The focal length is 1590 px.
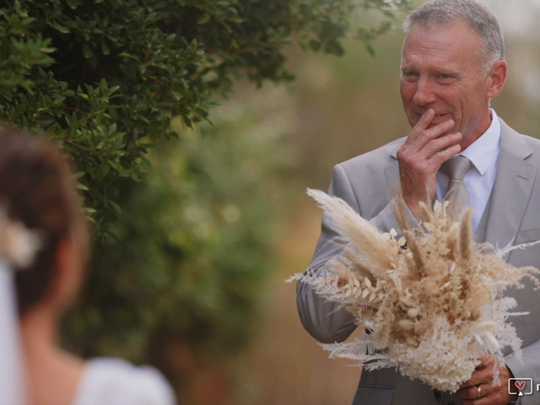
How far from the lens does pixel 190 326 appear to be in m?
21.0

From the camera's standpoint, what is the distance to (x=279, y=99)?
29753 millimetres

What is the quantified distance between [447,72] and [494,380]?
61.4 inches

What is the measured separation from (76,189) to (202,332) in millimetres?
15532

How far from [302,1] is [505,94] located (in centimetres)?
1741

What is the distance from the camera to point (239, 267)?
21.3 m

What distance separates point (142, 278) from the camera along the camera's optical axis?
1518 cm

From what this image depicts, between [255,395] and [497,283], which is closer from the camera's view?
[497,283]

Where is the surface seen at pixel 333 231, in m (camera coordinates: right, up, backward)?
(0.26, -0.12, -6.59)

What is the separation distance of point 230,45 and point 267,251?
15391mm

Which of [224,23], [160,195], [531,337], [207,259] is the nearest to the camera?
[531,337]

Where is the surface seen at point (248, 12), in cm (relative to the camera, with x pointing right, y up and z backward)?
(-11, 98, -821)

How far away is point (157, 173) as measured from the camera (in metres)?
15.7

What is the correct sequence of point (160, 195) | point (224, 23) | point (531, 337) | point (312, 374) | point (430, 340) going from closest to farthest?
point (430, 340)
point (531, 337)
point (224, 23)
point (160, 195)
point (312, 374)

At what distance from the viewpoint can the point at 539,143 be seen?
269 inches

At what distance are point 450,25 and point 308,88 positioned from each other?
94.8 feet

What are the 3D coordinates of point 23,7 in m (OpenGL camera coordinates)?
(-0.99, 0.78, -6.35)

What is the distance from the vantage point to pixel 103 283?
1499 centimetres

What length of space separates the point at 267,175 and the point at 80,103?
2014 cm

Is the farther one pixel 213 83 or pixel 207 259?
pixel 207 259

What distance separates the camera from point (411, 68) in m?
6.73

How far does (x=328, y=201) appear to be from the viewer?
550 cm

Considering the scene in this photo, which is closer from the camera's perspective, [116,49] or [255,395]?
[116,49]
